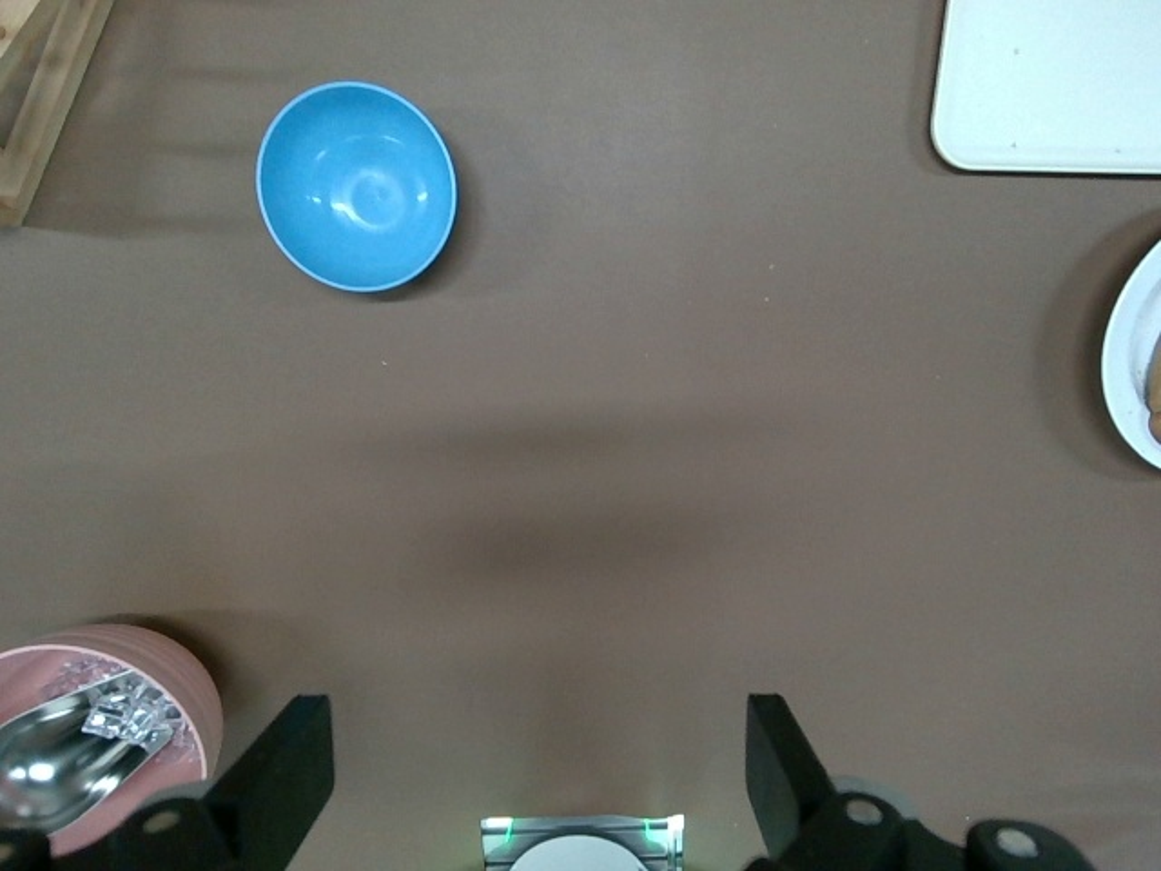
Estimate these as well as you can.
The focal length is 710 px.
is a 30 centimeters opening between the fingers too small for the blue bowl located at (356, 176)? True or false?
Answer: false
Is the pink bowl located at (29, 666) found to the left or right of the blue bowl located at (356, 176) in this wrist-cam image?
Answer: left
In the image, is the blue bowl located at (356, 176) down or up with respect to the pink bowl located at (29, 666)?
Answer: up
